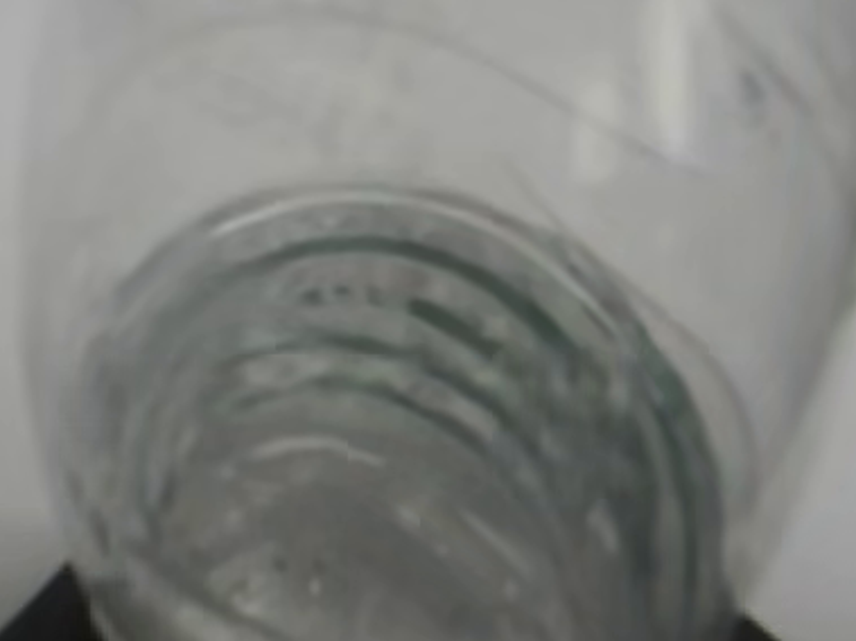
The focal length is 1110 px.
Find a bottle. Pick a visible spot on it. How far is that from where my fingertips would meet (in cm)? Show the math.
Where the fingertips would meet: pixel (373, 609), depth ~ 12.0 cm
Bottle: pixel (439, 364), depth ~ 19.8 cm
Ahead = object depth - fingertip depth = 19.8 - 12.0 = 7.8 cm
Right of the fingertips ~ 1.4 cm
Down from the fingertips ~ -2.0 cm
Total distance = sqrt(ahead**2 + right**2 + down**2) = sqrt(7.8**2 + 1.4**2 + (-2.0)**2) = 8.2 cm
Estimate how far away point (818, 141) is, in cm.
27.1
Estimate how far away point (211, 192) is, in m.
0.241
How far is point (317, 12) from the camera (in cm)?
29.9
